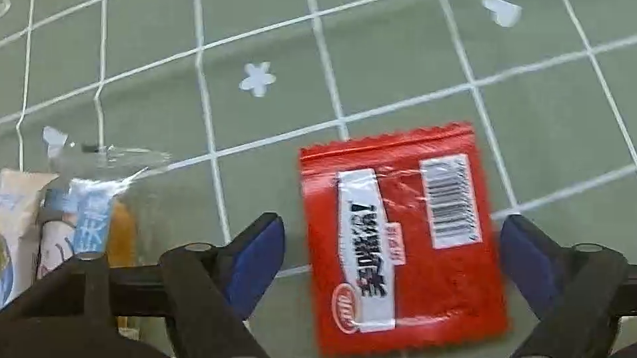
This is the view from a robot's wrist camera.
1. Can you estimate how wide the red foil sachet at (403, 249) actually is, in millimeters? Number only.
60
2. Estimate the distance from the camera to the red foil sachet at (403, 249). Report lengths in millimeters. Number only.
155
